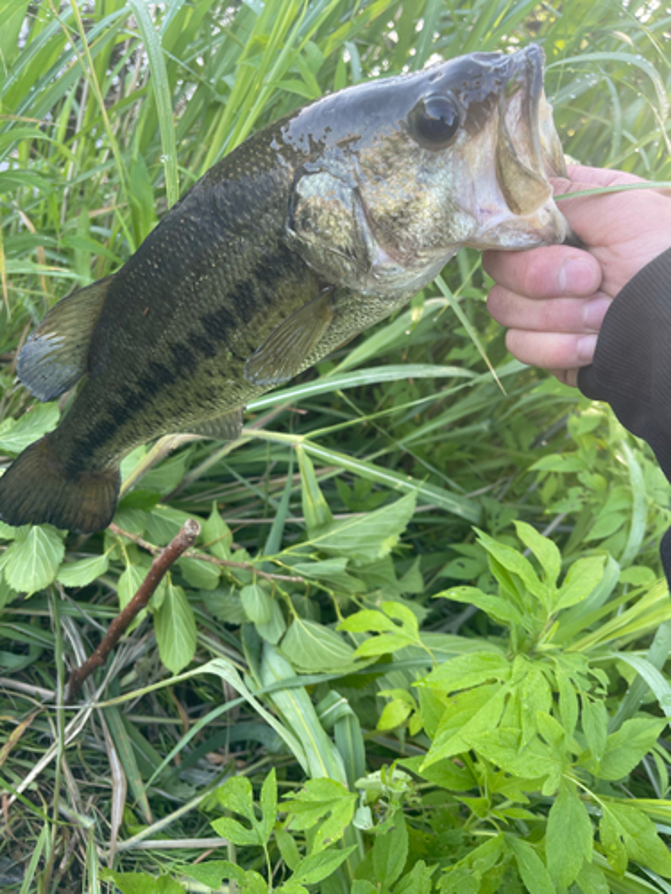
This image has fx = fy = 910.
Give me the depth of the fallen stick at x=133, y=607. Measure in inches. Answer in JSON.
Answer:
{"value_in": 22.0}
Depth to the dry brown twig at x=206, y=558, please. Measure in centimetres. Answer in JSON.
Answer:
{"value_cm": 61.7}
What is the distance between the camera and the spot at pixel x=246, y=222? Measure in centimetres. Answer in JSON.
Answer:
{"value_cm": 44.6}
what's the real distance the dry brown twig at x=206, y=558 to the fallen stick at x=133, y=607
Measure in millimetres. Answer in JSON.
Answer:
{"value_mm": 72}
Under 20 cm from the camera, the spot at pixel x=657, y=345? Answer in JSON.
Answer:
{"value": false}
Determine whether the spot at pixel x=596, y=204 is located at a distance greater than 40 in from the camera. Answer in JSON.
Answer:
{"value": false}
